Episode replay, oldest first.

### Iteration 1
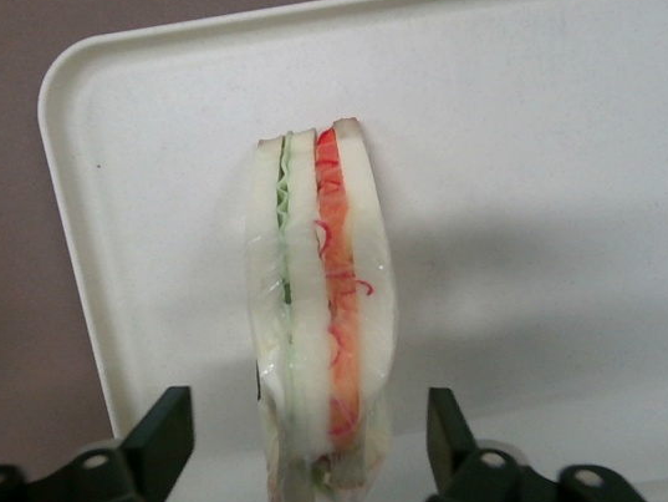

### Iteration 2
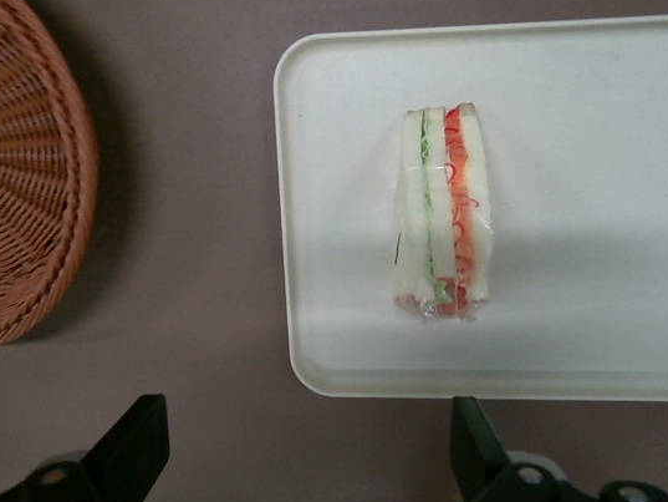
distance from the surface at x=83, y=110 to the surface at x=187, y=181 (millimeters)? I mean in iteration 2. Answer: 84 mm.
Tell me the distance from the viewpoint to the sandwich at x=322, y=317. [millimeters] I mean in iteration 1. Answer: 153 mm.
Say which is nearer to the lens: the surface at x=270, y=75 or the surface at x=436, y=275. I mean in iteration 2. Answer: The surface at x=436, y=275.
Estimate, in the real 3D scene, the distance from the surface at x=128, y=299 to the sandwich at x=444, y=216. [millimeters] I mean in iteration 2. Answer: 265 mm.
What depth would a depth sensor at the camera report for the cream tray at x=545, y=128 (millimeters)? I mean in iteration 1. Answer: 214 mm.
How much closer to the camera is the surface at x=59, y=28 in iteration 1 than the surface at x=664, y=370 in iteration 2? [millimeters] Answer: 133 mm.
